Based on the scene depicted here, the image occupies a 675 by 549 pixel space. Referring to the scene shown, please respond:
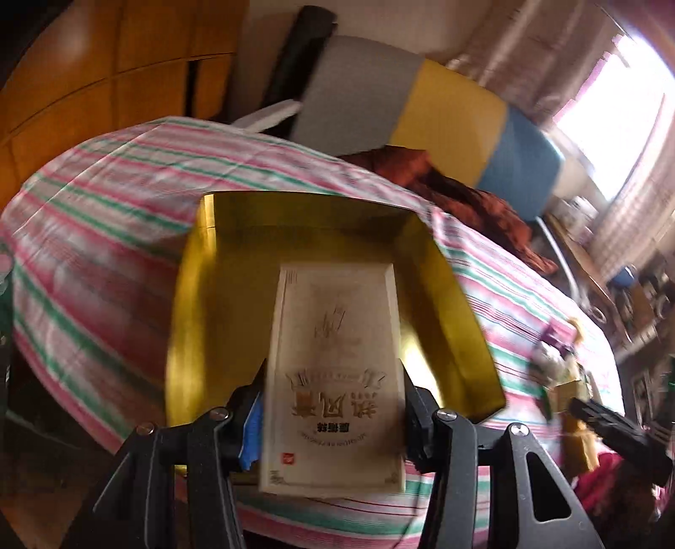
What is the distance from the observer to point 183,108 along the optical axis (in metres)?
0.753

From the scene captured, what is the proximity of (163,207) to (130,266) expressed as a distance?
0.111m

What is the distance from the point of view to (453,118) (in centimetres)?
72.7

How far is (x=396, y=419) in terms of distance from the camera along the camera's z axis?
3.30 inches

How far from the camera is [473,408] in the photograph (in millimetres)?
229

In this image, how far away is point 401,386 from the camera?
0.091m

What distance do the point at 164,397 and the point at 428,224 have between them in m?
0.452

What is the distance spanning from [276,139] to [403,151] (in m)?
0.310

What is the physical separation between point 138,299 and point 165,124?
0.544 m

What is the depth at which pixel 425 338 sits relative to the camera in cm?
27.8

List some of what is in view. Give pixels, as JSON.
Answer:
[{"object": "wooden cupboard", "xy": [105, 63]}]

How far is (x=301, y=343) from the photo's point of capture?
0.098 m

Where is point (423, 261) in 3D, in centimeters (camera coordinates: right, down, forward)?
(11.9, -4.4, 32.1)

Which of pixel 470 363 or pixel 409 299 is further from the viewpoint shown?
pixel 409 299

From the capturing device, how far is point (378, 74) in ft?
2.258

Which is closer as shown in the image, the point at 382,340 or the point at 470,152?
the point at 382,340

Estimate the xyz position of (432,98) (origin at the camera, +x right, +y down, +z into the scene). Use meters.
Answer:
(0.372, -0.727, 0.701)

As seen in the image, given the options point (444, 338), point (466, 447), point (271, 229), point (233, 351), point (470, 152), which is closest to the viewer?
point (466, 447)
